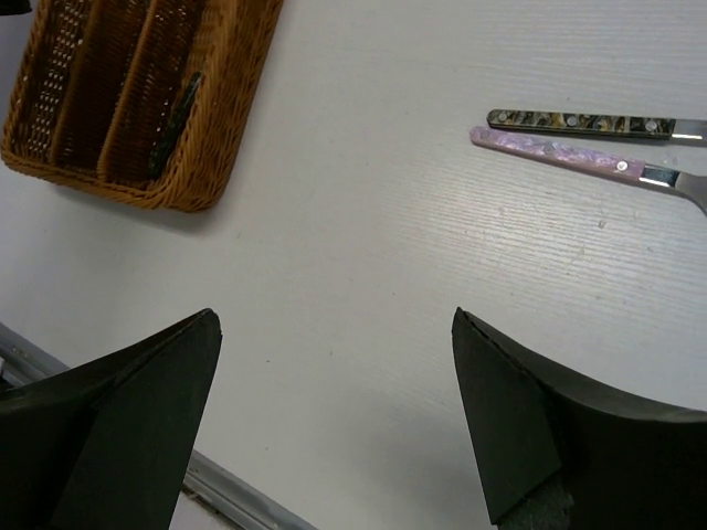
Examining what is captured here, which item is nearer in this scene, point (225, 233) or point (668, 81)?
point (668, 81)

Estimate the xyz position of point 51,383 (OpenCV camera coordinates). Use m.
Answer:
(-0.059, 0.022, 0.083)

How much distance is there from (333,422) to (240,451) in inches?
3.84

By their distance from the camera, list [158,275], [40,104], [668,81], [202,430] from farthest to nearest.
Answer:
[40,104] > [158,275] > [202,430] > [668,81]

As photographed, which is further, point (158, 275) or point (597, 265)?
point (158, 275)

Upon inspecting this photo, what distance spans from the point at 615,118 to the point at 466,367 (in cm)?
23.6

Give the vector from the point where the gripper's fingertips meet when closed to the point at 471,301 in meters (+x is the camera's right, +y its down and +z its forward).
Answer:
(0.091, 0.005, 0.162)

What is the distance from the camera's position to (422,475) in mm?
311

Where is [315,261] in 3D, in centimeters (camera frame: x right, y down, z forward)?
(-3.3, -0.9, 36.8)

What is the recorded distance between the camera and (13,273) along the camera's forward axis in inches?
21.78

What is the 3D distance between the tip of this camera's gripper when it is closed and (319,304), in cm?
21.4

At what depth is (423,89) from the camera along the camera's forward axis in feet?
1.129

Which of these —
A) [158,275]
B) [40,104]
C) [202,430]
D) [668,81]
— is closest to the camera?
[668,81]

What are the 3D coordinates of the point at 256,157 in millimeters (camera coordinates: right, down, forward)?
(-91, -108, 407)

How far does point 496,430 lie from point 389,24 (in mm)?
358

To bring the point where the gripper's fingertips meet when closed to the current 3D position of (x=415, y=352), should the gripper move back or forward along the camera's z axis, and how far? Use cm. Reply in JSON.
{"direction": "forward", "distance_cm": 17.4}

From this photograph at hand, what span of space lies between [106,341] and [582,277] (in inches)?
18.23

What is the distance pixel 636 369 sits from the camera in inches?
10.43

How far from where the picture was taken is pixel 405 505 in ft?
1.030

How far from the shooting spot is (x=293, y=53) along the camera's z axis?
1.319ft

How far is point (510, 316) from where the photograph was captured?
0.979 ft

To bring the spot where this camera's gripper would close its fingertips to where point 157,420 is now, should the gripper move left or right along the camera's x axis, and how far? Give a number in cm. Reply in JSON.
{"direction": "left", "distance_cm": 4.0}

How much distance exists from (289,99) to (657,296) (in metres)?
0.330

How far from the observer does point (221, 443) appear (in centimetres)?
38.8

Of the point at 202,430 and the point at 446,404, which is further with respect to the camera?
the point at 202,430

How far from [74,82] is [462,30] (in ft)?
1.269

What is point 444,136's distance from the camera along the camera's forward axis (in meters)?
0.333
